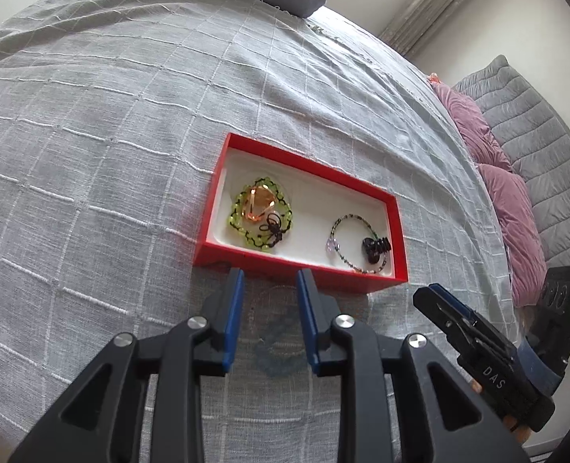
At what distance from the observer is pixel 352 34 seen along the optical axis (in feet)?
2.58

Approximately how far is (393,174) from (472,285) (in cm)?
29.3

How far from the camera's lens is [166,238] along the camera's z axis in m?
0.17

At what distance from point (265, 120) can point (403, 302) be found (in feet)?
0.92

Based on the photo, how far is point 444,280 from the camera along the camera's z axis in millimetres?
340

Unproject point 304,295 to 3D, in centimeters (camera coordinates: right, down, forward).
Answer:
(0.8, 2.6, 9.8)

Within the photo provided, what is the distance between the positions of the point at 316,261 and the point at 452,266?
334 mm

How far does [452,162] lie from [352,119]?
0.47 meters

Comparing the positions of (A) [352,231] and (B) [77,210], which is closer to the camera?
(B) [77,210]

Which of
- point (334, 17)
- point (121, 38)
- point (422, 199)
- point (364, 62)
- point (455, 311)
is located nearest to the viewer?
point (455, 311)

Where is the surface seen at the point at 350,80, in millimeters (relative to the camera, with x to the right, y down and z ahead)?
(153, -334, 462)

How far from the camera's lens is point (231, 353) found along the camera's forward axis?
0.249ft

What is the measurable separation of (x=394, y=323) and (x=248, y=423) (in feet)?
0.63

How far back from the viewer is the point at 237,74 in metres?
0.29

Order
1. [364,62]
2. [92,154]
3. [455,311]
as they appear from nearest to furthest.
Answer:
[455,311] < [92,154] < [364,62]

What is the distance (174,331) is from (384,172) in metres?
0.36

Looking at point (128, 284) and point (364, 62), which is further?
point (364, 62)

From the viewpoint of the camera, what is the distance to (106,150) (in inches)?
6.76

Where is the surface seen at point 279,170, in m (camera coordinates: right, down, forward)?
(-0.004, -0.051, 0.199)

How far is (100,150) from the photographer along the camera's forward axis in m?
0.17

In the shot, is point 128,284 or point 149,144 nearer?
point 128,284

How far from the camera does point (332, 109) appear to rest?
1.197 feet

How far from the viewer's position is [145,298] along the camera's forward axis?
0.500ft
